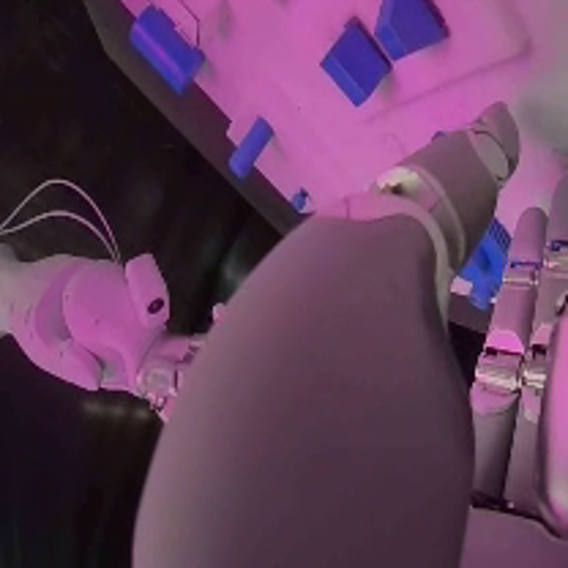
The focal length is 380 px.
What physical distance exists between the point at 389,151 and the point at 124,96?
1388 mm

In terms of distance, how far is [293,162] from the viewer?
0.306m

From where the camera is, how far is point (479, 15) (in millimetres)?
89

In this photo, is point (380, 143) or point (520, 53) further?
point (380, 143)

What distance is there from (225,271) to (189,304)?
19.4cm

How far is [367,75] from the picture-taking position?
0.134 m

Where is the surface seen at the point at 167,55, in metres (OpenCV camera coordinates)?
(-0.103, -0.143, 0.287)

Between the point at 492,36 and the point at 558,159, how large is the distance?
0.050 meters

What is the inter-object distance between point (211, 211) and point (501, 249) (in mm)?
1448

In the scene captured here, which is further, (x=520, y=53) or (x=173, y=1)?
(x=173, y=1)

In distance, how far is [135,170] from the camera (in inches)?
56.64

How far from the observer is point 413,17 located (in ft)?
0.322

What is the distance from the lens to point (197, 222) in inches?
60.88

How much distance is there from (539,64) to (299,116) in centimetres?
18.1

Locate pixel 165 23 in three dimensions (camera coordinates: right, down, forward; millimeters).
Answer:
(-108, -164, 282)

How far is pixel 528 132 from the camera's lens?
0.366 feet

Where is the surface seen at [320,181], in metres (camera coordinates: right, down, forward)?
(0.028, -0.066, 0.296)

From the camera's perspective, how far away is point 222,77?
12.28 inches

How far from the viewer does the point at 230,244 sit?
1.590 metres

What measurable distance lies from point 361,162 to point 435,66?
0.119m
